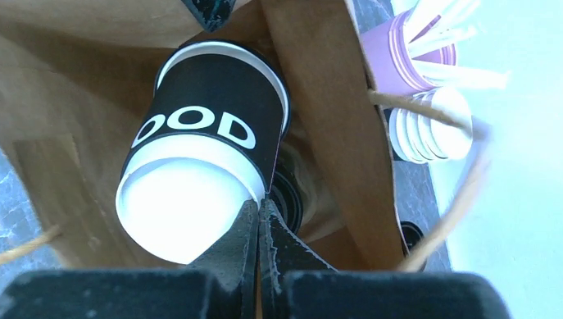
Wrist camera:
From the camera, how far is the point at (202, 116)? Roughly 14.9 centimetres
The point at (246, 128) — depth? Roughly 15.6 centimetres
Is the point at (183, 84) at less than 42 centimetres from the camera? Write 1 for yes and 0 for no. 1
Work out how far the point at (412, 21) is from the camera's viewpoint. Roughly 42.4 centimetres
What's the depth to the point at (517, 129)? Roughly 57.8 centimetres
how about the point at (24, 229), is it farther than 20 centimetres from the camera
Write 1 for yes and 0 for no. 1
